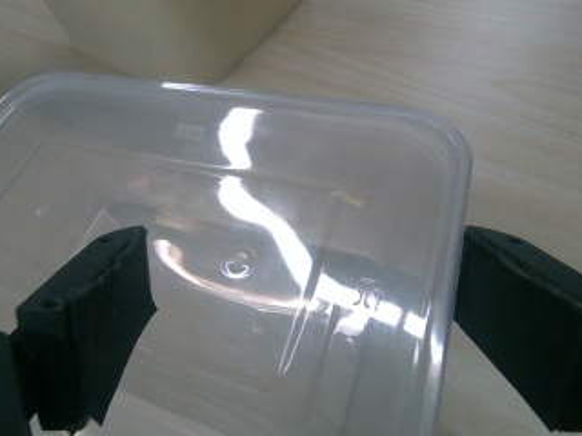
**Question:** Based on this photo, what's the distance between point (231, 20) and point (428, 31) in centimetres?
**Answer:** about 12cm

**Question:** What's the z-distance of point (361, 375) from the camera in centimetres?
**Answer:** about 13cm

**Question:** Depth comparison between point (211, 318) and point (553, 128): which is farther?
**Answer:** point (553, 128)

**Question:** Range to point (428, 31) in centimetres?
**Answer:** about 25cm

